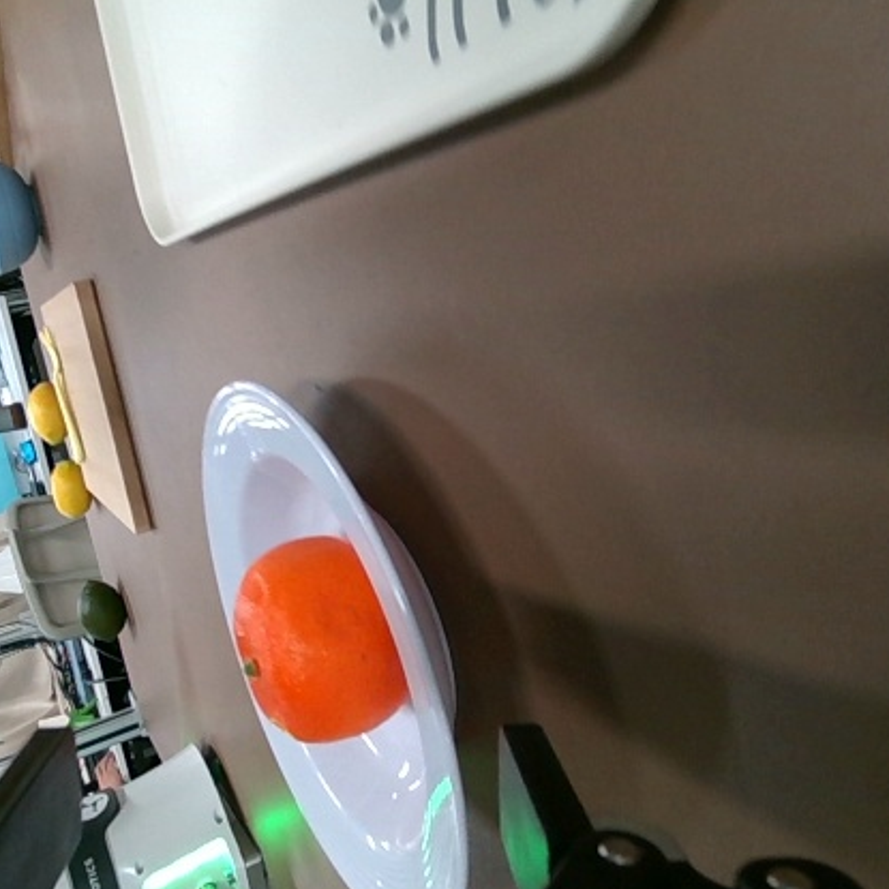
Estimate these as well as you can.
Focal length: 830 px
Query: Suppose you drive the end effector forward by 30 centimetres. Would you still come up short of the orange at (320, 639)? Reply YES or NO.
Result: NO
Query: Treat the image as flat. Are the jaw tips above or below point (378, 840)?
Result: above
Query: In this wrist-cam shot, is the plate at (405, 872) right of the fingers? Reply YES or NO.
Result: YES
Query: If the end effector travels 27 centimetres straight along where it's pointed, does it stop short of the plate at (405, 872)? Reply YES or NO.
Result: NO
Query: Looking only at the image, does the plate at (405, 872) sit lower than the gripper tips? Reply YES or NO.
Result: YES
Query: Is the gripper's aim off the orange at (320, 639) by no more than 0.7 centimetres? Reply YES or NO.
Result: NO
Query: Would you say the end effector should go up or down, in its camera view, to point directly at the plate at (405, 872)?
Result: down
